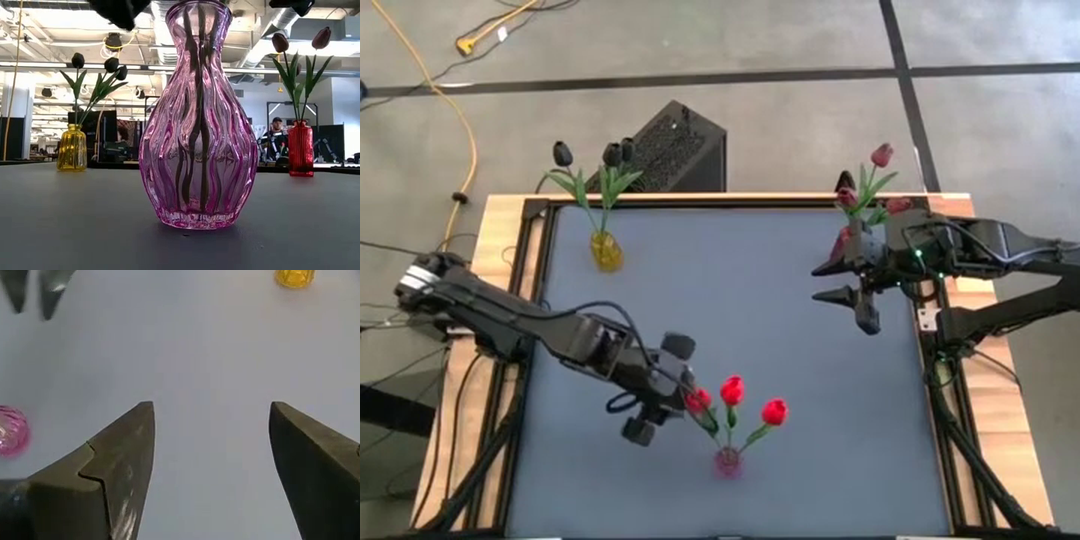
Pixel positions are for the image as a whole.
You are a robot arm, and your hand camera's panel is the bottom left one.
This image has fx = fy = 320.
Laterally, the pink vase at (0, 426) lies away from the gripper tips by 0.228 metres to the left.
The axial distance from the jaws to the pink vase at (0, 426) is 0.235 metres.
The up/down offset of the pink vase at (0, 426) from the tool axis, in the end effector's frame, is 0.149 metres down.
